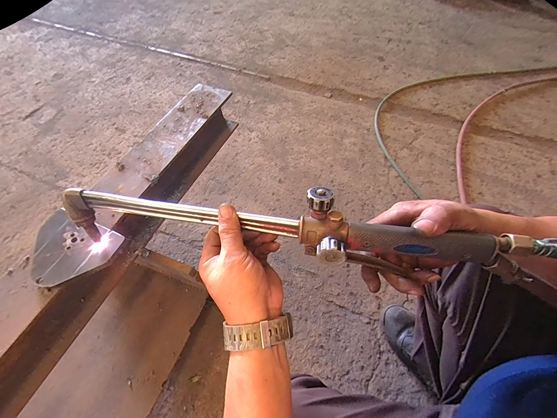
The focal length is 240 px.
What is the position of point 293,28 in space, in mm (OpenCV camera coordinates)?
(101, -1182, 1555)

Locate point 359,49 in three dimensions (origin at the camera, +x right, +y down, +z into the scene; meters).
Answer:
(0.479, -0.951, 1.413)

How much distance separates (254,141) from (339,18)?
1231 millimetres

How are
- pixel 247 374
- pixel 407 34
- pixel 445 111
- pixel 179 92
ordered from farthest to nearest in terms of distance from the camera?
pixel 407 34
pixel 179 92
pixel 445 111
pixel 247 374

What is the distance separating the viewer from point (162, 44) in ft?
4.658

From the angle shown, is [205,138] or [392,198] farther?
[392,198]

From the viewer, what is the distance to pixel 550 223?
0.282 m

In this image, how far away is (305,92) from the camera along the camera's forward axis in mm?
1192

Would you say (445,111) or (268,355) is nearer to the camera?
(268,355)

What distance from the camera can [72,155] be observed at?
0.990 metres

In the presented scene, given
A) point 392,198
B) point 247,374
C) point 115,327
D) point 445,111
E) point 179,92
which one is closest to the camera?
point 247,374

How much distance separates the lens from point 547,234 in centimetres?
27.6

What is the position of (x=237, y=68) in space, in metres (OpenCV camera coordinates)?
(-0.231, -0.780, 1.322)

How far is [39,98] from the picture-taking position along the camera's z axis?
116.8 cm

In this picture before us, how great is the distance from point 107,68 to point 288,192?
1267 millimetres

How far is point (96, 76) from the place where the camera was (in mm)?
1261

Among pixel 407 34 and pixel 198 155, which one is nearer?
pixel 198 155

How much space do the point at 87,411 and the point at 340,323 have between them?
598 millimetres

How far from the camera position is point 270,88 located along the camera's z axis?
4.024 ft

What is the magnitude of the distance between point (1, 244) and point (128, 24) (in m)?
1.491

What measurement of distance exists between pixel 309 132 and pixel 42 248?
0.951 metres

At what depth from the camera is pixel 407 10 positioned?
1.445 m

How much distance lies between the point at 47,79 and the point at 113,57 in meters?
0.345
